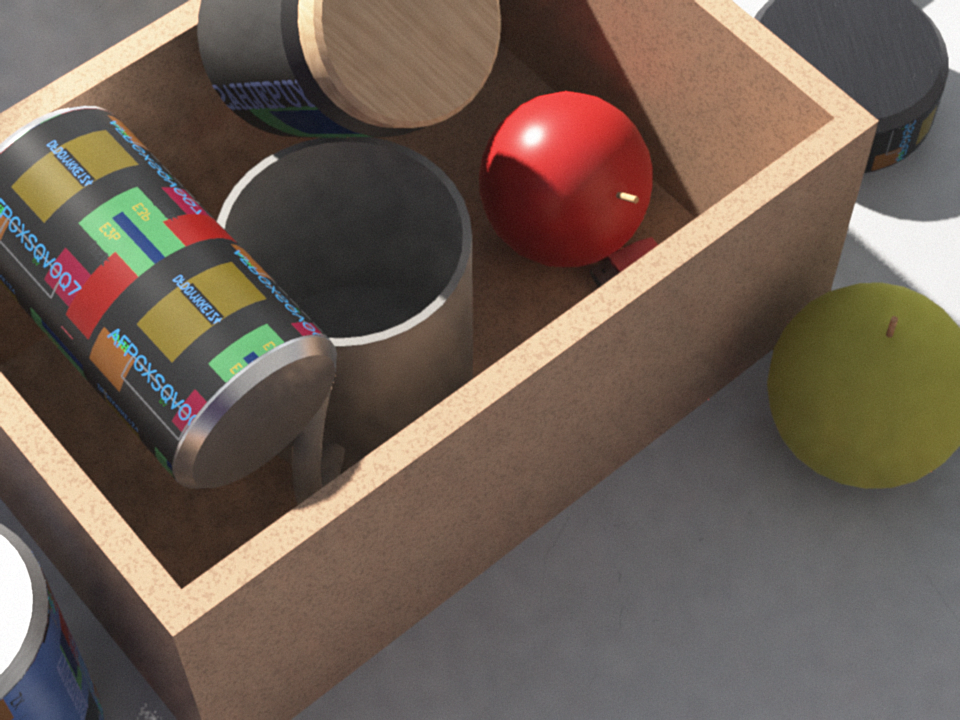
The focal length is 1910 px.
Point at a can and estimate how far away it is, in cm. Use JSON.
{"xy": [155, 299], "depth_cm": 58.8}
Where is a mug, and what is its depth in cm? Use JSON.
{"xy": [361, 277], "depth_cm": 75.9}
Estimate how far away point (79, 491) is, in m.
0.588
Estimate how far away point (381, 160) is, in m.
0.691
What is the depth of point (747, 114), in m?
0.709
